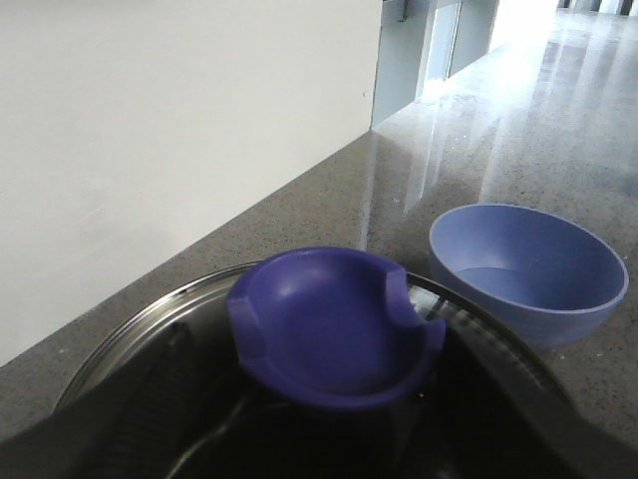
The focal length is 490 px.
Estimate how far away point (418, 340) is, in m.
0.12
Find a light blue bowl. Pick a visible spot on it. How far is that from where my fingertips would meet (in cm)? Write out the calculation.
Where the fingertips would meet: at (317, 359), depth ~ 11.6 cm
Light blue bowl: at (528, 264), depth ~ 45.1 cm
Ahead = object depth - fingertip depth = 45.1 - 11.6 = 33.5 cm
Right of the fingertips ~ 19.1 cm
Down from the fingertips ~ 0.8 cm
Distance = sqrt(ahead**2 + right**2 + down**2) = sqrt(33.5**2 + 19.1**2 + 0.8**2) = 38.6 cm
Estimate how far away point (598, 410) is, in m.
0.34
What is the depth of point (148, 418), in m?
0.08
